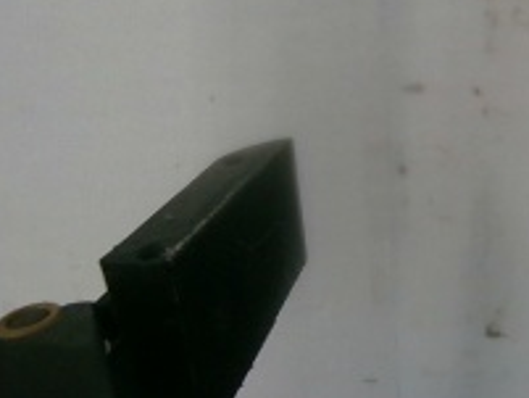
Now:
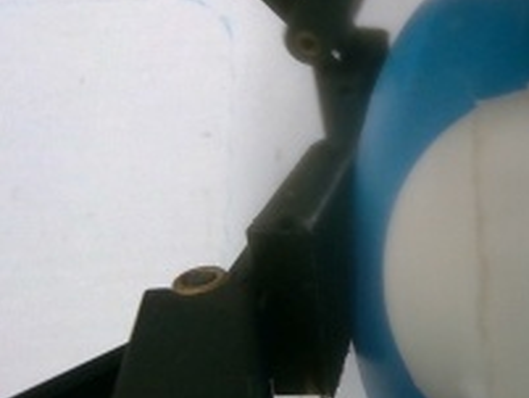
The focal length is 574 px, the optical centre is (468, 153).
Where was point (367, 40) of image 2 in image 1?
moved
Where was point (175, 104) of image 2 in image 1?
out of view
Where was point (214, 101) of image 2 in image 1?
out of view
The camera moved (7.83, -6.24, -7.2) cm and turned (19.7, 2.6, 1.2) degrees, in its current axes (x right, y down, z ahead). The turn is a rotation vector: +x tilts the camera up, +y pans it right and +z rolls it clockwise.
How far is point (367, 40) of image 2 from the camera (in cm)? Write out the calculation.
Same point in image 1: it moved, so can't triangulate
Estimated depth ≈ 9.3 cm
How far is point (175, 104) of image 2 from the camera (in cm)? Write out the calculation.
Same point in image 1: out of view, so can't triangulate
Estimated depth ≈ 29.6 cm
